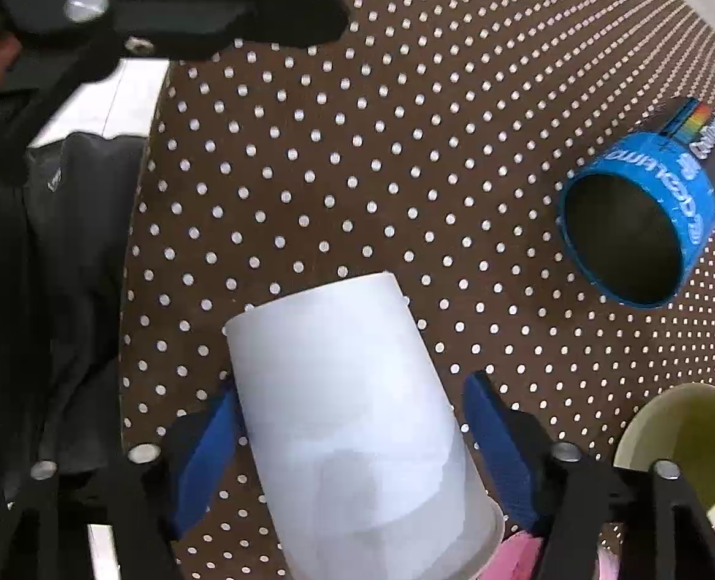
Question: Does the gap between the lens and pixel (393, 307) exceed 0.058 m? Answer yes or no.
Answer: Yes.

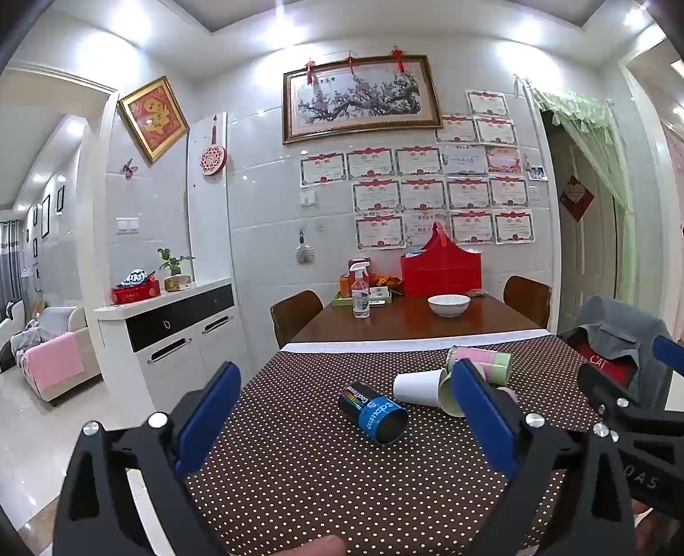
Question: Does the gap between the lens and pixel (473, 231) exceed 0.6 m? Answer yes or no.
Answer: Yes.

